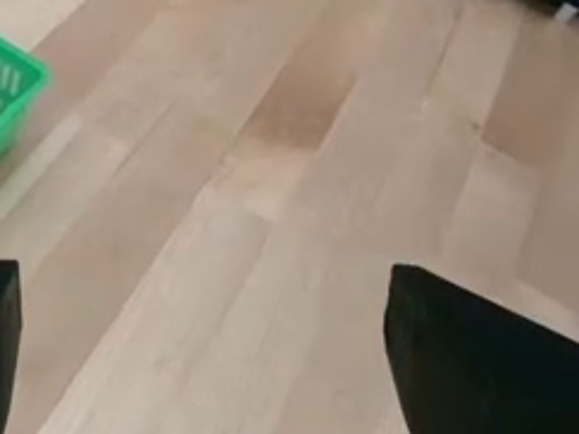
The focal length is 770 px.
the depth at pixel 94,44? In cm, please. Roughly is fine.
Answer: Estimated at 49 centimeters.
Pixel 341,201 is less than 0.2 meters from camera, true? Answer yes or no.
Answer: no
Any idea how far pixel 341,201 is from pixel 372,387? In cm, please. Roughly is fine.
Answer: The distance is about 12 centimeters.
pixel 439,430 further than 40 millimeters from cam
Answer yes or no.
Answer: yes
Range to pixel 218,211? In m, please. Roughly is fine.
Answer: Depth: 0.45 meters.
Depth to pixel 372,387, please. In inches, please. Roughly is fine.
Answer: Maybe 17 inches.
